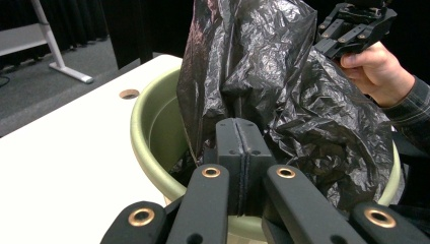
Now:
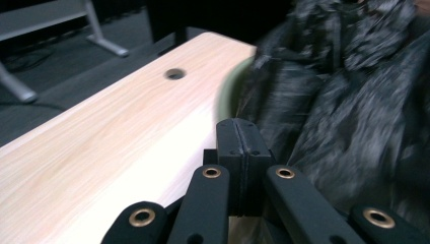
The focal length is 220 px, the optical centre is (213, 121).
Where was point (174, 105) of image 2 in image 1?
[126, 123]
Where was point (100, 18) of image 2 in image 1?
[62, 46]
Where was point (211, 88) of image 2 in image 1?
hidden
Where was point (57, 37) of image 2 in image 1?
[14, 65]
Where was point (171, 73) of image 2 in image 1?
[127, 93]
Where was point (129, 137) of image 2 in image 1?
[75, 157]
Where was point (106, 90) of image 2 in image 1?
[55, 113]
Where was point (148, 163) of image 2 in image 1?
[94, 181]
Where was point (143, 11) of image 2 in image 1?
[109, 39]
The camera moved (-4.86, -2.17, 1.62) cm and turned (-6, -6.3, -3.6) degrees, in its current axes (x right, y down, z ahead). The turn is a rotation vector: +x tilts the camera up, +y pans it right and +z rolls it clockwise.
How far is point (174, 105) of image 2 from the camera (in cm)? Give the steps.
Same point in image 1: (126, 123)
Lens distortion: small
Without the rotation = (126, 123) rotated by (6, 6.3, 3.6) degrees = (153, 96)
Shift in x = 153 - 174 = -21 px
Pixels from centre = 153 - 213 = -60 px
Depth = (focal length * move right - pixels from centre * move ahead) / shift = (220 * (-4.86) - (-60) * 1.62) / (-21) = (-1069.2 - (-97.2)) / (-21) = -972 / (-21) = 46.3 cm
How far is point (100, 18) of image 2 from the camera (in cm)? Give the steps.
Same point in image 1: (62, 46)
Lens distortion: small
Without the rotation = (62, 46) rotated by (6, 6.3, 3.6) degrees = (95, 17)
Shift in x = 95 - 100 = -5 px, too small to triangulate
Estimated depth: about 214.3 cm
